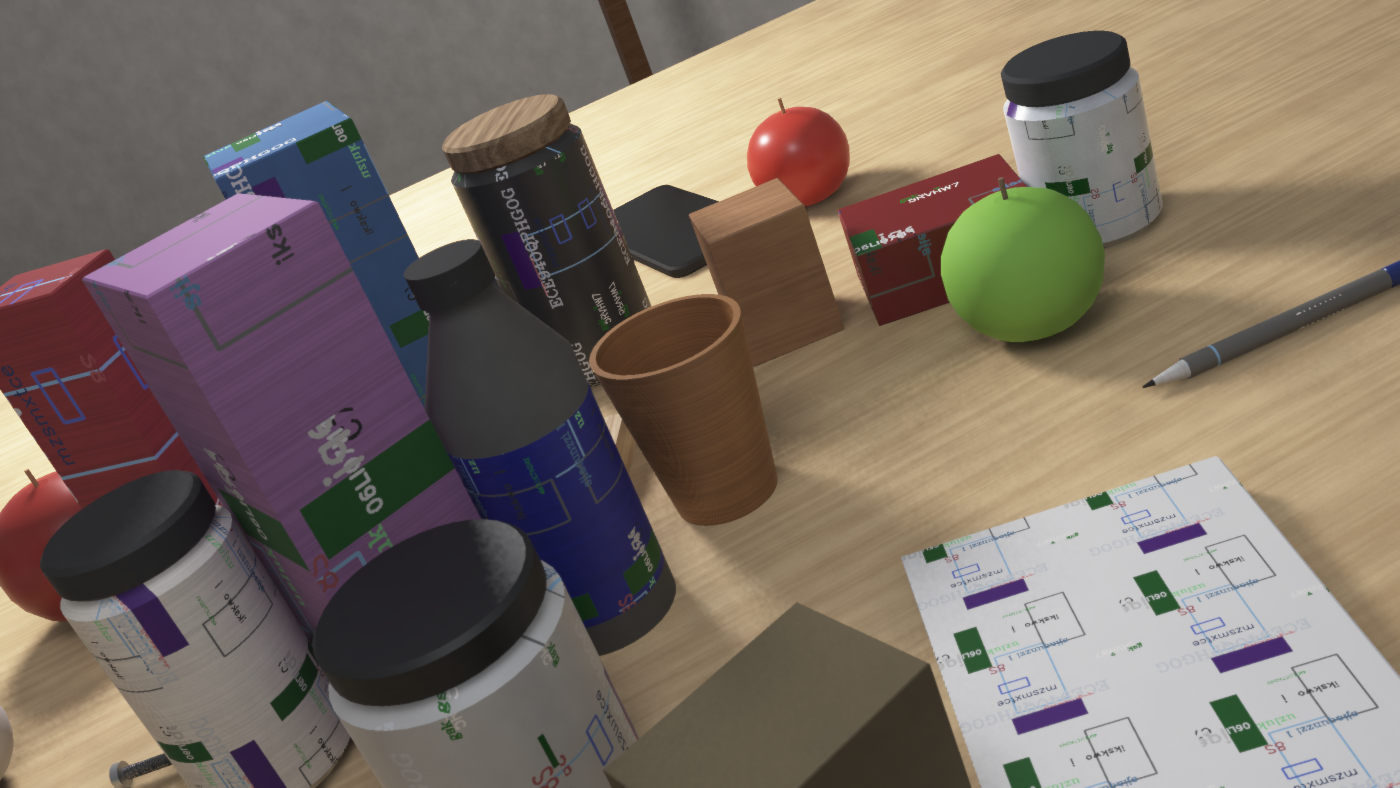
> Which lies at a shorter distance from the camera: the cup located at (x=692, y=404) or the surface at (x=454, y=233)? Reply in plain English.
The cup located at (x=692, y=404) is closer.
> hey which is further back, the jar located at (x=196, y=636) or the surface at (x=401, y=257)
Reply in plain English.
Farther: the surface at (x=401, y=257)
> Compare the surface at (x=483, y=696) with the surface at (x=136, y=737): which one is closer to the camera? Reply in plain English.
The surface at (x=483, y=696), I think.
> Depth reading at the surface at (x=216, y=302)? Answer in centimeters. Reply in plain English.
Close to 42.3 cm.
> Looking at this photo, is the surface at (x=32, y=457) or the surface at (x=1151, y=178) farther from where the picture was taken? Reply in plain English.
The more distant is the surface at (x=32, y=457).
> how far the cup located at (x=692, y=404) from the surface at (x=1151, y=178)
Answer in centimeters. Reply in plain English.
Close to 28.5 cm.
